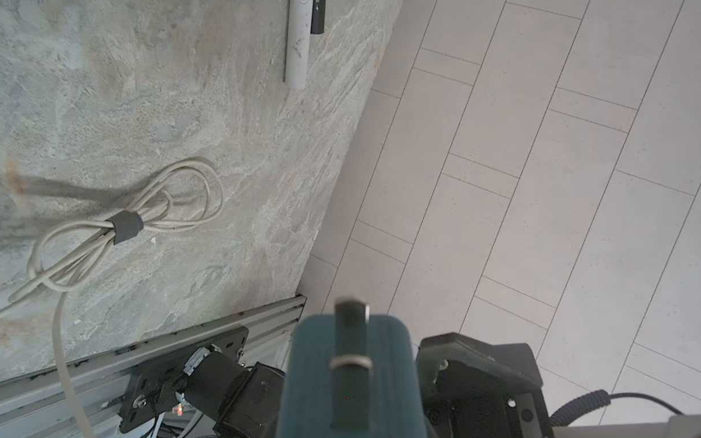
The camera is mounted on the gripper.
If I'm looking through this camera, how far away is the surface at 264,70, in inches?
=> Depth: 15.8 inches.
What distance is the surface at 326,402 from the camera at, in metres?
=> About 0.075 metres.
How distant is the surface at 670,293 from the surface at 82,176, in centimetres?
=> I'd say 76.5 centimetres.
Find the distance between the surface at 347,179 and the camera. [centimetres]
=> Roughly 73.9 centimetres from the viewpoint.
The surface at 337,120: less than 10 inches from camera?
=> no
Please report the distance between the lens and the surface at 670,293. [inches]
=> Roughly 23.2 inches from the viewpoint.
